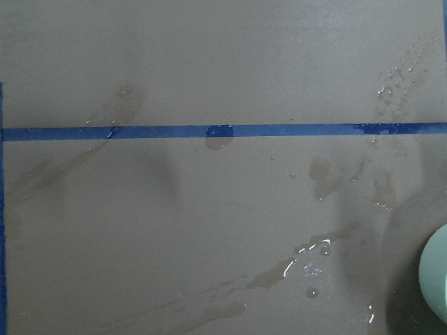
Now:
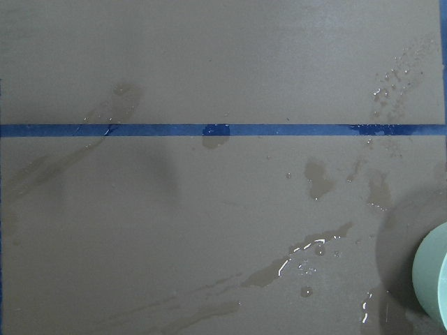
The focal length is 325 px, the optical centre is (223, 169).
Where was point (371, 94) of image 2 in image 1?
[375, 93]
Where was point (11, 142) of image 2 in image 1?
[14, 146]
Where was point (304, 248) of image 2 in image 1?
[310, 248]
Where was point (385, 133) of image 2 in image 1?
[389, 132]
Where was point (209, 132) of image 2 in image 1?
[212, 134]
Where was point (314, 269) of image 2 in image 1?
[320, 270]
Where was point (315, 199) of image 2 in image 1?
[320, 199]
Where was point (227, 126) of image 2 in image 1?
[230, 127]
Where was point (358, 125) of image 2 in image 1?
[362, 125]
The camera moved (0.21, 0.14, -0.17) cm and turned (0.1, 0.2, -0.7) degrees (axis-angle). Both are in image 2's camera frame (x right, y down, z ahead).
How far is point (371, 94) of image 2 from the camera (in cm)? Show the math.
Same point in image 1: (375, 93)
Lens distortion: small
Without the rotation = (375, 93) rotated by (-0.1, -0.2, 0.7) degrees = (374, 96)
Parallax in x = 374 − 371 = 3 px, too small to triangulate
Estimated depth ≈ 29.6 cm
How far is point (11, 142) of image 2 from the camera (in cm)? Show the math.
Same point in image 1: (14, 146)
Lens distortion: small
Without the rotation = (14, 146) rotated by (-0.1, -0.2, 0.7) degrees = (13, 144)
Parallax in x = 13 − 11 = 2 px, too small to triangulate
Estimated depth ≈ 25.4 cm
